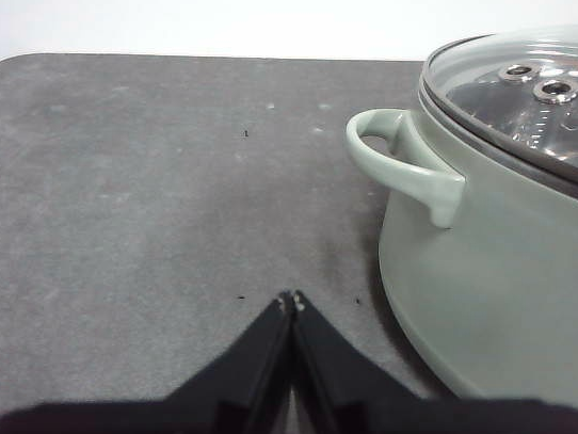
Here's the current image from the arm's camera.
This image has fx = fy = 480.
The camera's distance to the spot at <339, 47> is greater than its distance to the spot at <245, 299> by 43.7 cm.
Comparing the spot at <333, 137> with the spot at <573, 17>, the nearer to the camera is the spot at <333, 137>.
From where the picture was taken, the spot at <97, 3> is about 67.7 cm away.
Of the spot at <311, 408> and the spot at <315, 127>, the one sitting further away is the spot at <315, 127>.
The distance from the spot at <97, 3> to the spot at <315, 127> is 39.3 cm.
